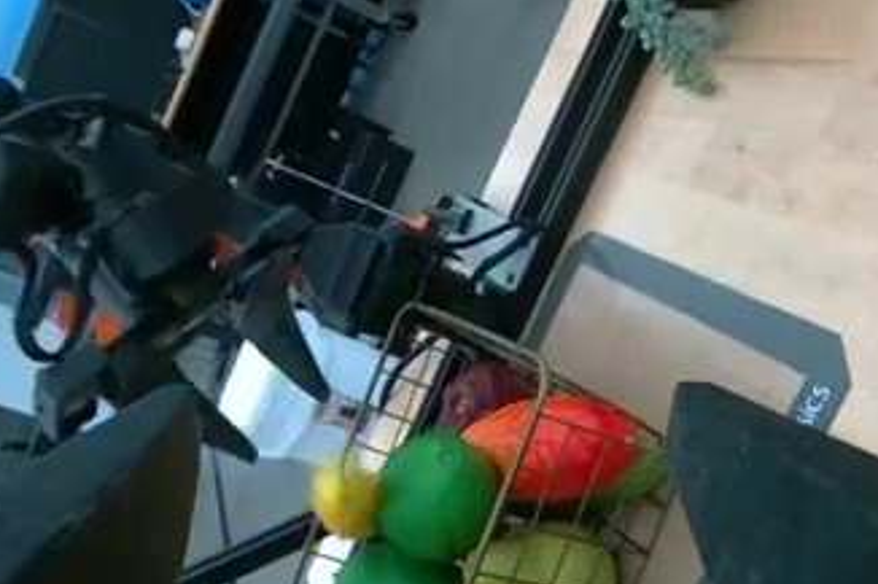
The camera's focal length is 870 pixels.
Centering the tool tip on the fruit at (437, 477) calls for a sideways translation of 3.7 cm to the right.
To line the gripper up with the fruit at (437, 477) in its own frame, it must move 21.6 cm down.
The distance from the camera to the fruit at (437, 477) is 47.3 cm.
